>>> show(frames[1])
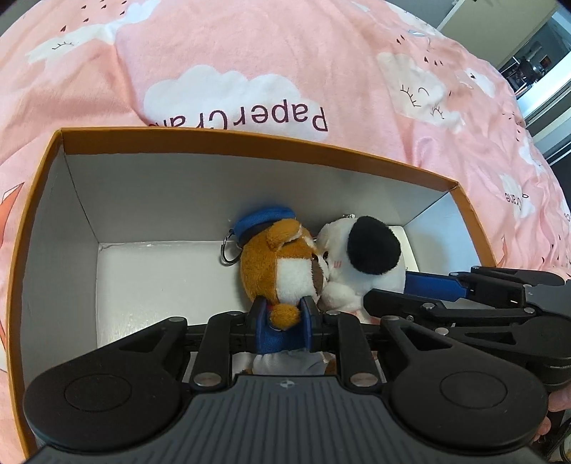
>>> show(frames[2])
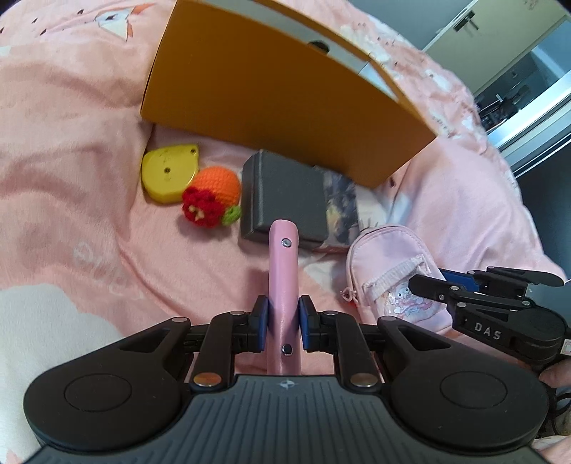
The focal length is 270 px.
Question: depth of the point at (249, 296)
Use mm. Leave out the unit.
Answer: 215

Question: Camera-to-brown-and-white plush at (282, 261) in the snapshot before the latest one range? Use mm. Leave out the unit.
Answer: 155

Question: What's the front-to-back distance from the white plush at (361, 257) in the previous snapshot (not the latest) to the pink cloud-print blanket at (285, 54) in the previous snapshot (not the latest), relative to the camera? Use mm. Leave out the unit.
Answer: 56

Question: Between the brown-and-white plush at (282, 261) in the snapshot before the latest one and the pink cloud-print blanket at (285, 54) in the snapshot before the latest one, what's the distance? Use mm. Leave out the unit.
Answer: 199

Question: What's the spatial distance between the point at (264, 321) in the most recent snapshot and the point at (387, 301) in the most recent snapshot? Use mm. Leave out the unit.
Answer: 156

